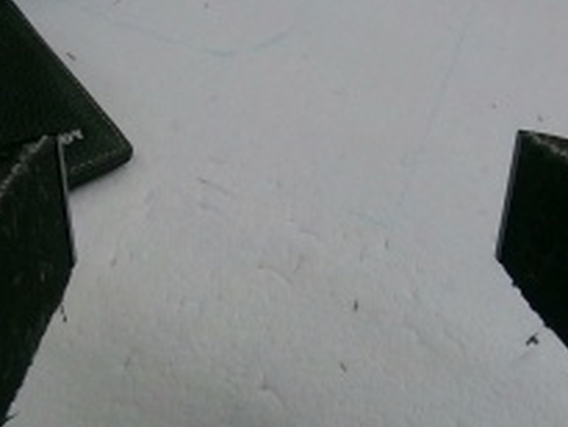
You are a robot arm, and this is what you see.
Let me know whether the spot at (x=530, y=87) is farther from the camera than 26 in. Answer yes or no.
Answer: no
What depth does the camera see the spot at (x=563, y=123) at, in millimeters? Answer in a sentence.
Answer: Seen from the camera, the spot at (x=563, y=123) lies at a depth of 250 mm.
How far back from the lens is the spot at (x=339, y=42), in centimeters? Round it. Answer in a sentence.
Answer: Seen from the camera, the spot at (x=339, y=42) lies at a depth of 26 cm.
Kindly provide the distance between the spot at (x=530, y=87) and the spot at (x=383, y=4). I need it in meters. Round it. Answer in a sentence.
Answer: From the spot at (x=530, y=87) to the spot at (x=383, y=4) it is 0.08 m.
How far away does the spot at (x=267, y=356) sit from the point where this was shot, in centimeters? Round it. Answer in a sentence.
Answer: Relative to the camera, the spot at (x=267, y=356) sits at a depth of 17 cm.
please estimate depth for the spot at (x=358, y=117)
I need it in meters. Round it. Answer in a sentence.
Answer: Looking through the camera, the spot at (x=358, y=117) is about 0.23 m away.
